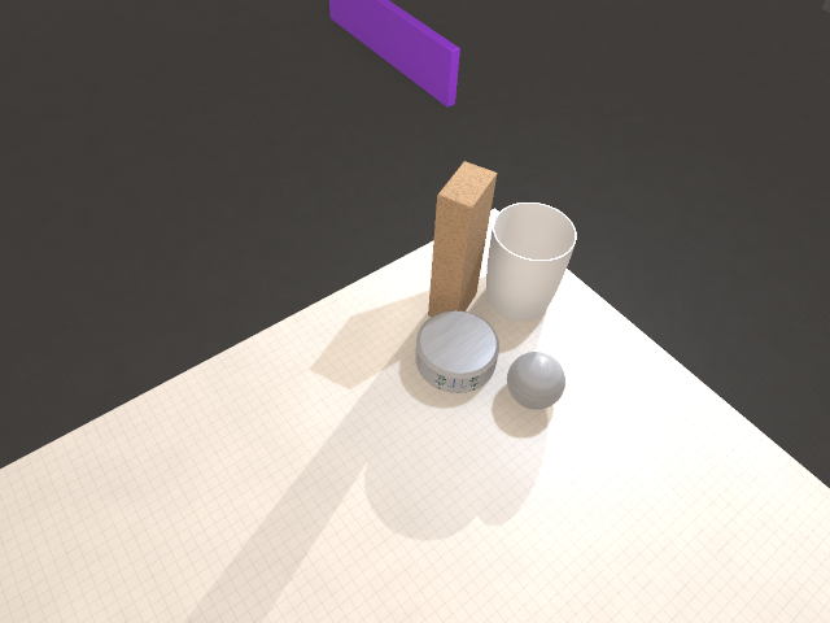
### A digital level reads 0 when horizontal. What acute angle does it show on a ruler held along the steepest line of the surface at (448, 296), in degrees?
90 degrees

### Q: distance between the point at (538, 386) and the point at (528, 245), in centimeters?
19.0cm

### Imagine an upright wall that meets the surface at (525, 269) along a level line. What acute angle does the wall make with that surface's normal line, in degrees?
89 degrees

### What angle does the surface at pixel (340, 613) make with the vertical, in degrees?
90 degrees

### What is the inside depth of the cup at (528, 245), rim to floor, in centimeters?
10.0cm

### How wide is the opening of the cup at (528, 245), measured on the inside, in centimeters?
8.2cm

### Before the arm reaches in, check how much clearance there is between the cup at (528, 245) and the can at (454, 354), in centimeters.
3.6cm

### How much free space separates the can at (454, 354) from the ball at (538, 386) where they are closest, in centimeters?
1.5cm

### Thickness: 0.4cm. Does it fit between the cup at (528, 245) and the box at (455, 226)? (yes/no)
yes

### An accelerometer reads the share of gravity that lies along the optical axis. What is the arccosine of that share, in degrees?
38 degrees

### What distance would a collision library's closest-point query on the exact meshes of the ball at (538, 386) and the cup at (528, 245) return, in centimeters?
6.4cm

